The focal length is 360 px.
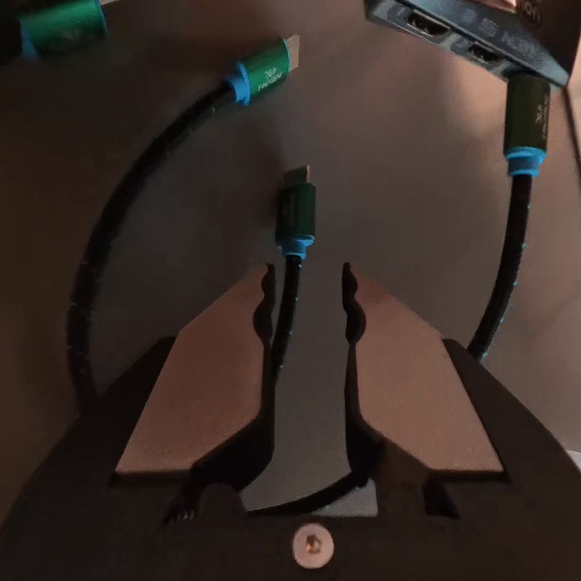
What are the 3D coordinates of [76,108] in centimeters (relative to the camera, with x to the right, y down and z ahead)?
(-7.8, -6.7, 14.0)

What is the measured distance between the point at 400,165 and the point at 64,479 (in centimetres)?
20.8

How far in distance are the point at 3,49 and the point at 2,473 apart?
0.130 m

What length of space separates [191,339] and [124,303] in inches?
2.43

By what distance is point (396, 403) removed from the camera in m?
0.074

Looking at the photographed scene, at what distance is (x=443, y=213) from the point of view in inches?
8.74

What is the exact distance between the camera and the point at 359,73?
0.647 ft

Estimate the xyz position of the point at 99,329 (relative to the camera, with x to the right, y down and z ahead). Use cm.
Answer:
(-7.1, 1.5, 13.9)

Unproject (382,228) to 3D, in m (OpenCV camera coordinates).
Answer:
(0.053, -0.034, 0.200)

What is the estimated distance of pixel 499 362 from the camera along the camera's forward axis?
241 mm

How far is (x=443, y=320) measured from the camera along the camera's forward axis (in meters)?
0.219

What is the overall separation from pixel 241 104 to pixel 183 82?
1.00 inches

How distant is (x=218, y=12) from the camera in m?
0.165

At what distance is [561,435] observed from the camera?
27.2 cm

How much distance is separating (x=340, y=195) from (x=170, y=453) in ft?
0.506

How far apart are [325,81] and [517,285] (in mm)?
193

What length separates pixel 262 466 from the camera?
0.075 metres

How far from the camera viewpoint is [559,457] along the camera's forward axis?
0.203 feet
